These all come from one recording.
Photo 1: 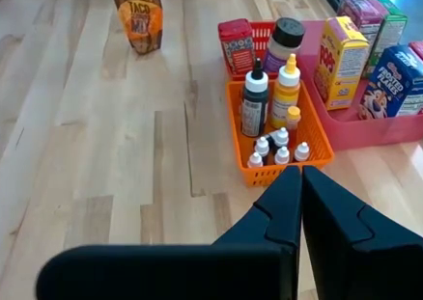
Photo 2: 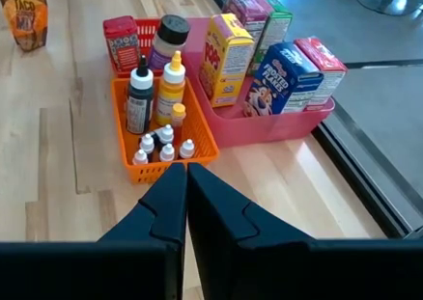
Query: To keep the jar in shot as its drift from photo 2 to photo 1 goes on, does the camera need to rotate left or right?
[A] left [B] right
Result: [B]
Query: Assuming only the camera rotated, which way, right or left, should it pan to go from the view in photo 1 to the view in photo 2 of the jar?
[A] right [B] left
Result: [A]
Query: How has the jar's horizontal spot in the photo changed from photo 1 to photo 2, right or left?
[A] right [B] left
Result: [B]
